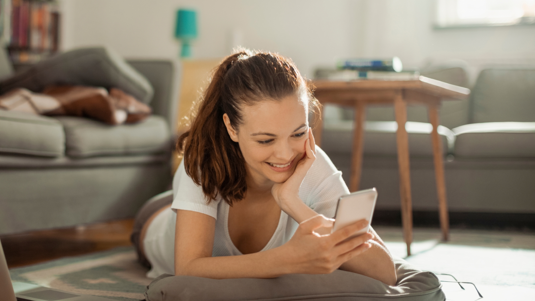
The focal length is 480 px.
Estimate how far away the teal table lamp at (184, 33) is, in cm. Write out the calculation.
Edges: (186, 8), (186, 57)
Physical size ≈ 37.6 cm
Size in the image = 57 − 8 = 49 px
Depth = focal length × physical size / size in the image = 480 × 37.6 / 49 = 368.3 cm
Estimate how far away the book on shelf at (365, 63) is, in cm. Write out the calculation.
Edges: (339, 62), (402, 64)
Physical size ≈ 23.4 cm
Size in the image = √((402 − 339)² + (64 − 62)²) = 63 px
Depth = focal length × physical size / size in the image = 480 × 23.4 / 63 = 178.3 cm
